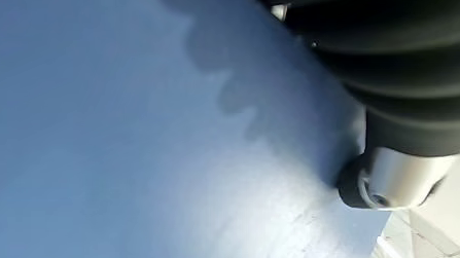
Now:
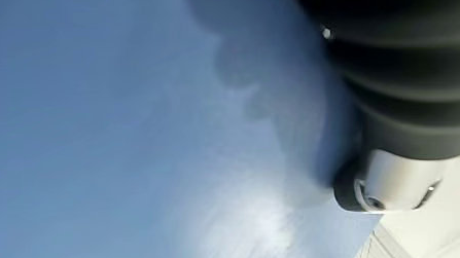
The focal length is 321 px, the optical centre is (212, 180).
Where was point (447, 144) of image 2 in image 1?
on the gripper
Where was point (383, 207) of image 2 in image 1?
on the gripper
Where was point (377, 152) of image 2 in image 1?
on the gripper
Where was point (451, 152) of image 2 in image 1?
on the gripper
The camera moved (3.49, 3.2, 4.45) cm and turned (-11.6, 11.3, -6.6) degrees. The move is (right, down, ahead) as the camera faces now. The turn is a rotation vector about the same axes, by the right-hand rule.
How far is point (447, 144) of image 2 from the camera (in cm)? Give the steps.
Match in image 1: it moves with the camera, so can't triangulate
Depth ~ 6.7 cm
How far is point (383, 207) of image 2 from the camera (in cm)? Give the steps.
Match in image 1: it moves with the camera, so can't triangulate
Depth ~ 8.4 cm
